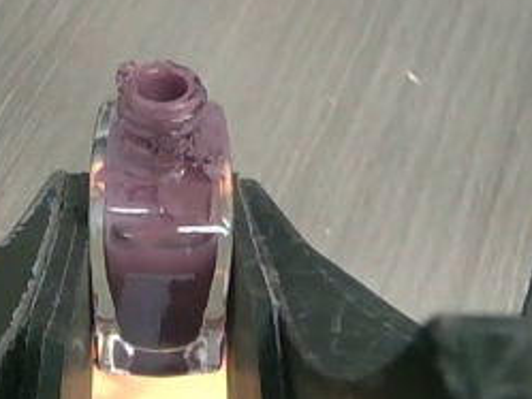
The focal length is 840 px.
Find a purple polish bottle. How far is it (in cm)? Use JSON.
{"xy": [163, 150], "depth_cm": 11.8}
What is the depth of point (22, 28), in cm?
44.6
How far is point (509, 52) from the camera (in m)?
0.501
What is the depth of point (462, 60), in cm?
49.1
